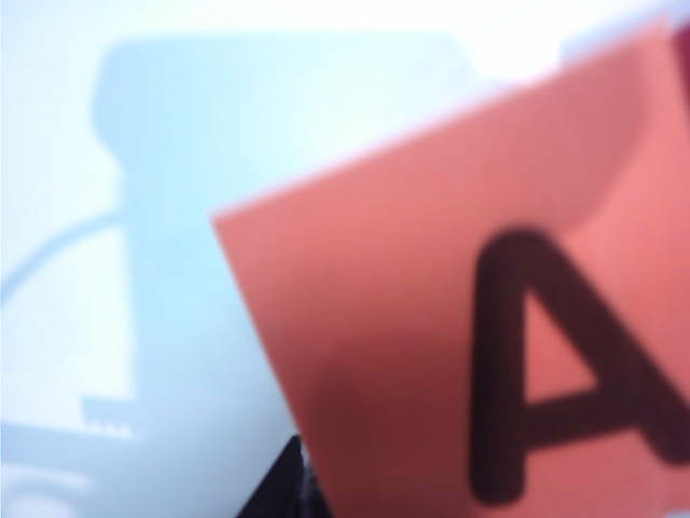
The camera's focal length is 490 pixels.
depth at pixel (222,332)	11.9 centimetres
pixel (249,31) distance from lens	10.3 centimetres
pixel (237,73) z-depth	10.5 centimetres
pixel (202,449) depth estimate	12.7 centimetres
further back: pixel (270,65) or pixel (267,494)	pixel (270,65)
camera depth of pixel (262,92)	10.5 centimetres
